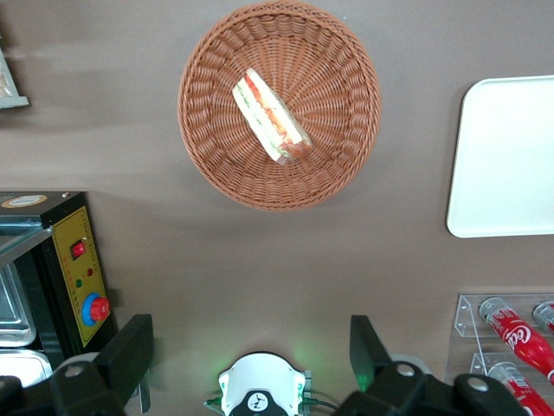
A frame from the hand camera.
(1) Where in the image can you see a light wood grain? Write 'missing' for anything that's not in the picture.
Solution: missing
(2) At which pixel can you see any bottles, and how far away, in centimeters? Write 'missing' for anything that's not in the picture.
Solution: (518,334), 57.2 cm
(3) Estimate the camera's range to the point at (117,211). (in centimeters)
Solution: 60.5 cm
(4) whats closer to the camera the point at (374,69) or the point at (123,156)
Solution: the point at (374,69)
